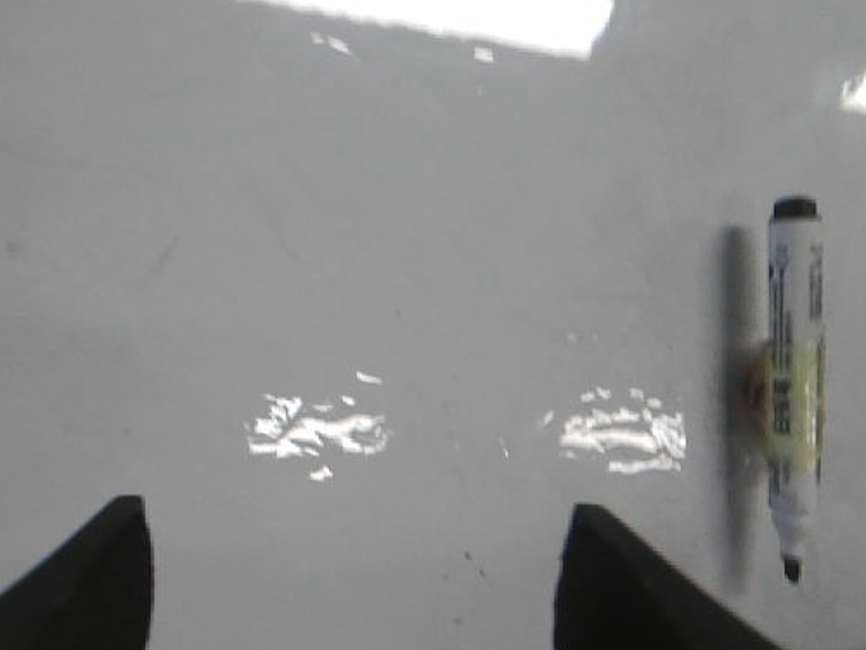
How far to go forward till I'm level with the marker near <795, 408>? The marker near <795, 408> is 15.2 centimetres ahead.
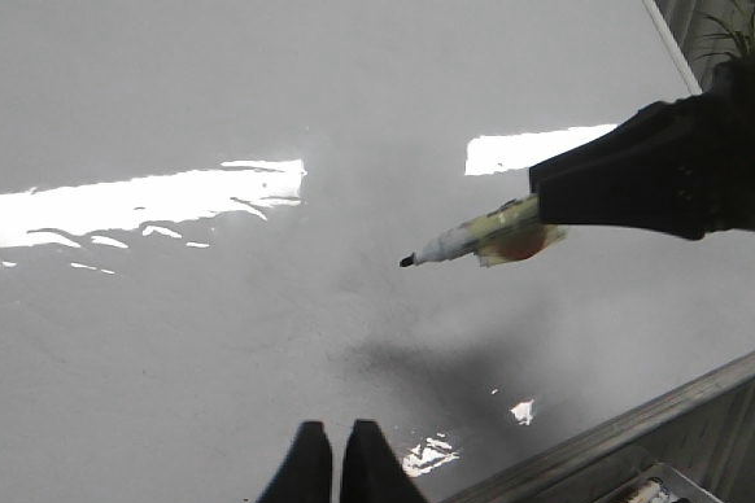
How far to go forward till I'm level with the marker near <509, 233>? The marker near <509, 233> is 20.4 centimetres ahead.
